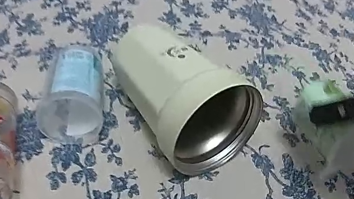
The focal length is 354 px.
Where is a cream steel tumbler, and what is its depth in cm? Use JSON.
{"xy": [184, 98], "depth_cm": 25.4}
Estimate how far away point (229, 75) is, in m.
0.256
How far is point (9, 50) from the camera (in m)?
0.418
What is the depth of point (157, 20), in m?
0.469
